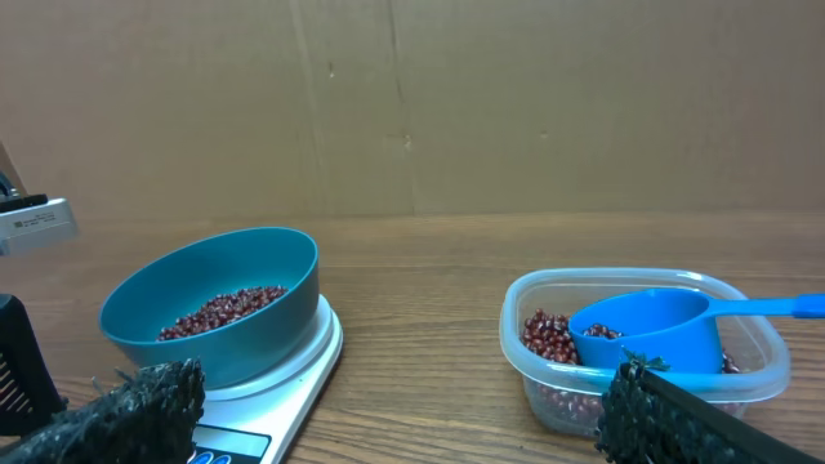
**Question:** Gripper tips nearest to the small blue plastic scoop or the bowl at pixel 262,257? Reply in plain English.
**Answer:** closer: the small blue plastic scoop

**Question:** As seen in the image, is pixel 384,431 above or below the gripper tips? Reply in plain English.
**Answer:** Pixel 384,431 appears below the gripper tips in the image.

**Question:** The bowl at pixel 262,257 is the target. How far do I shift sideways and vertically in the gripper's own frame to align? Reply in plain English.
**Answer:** Go 148 mm to the left and 125 mm down.

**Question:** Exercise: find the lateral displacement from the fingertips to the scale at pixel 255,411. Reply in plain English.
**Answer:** Something like 114 mm to the left.

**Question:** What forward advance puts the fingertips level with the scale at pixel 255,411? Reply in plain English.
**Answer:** Around 151 mm to go.

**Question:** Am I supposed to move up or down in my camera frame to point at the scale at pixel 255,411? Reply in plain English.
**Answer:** Needs to go down.

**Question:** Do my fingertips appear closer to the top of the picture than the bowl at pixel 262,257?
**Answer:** No.

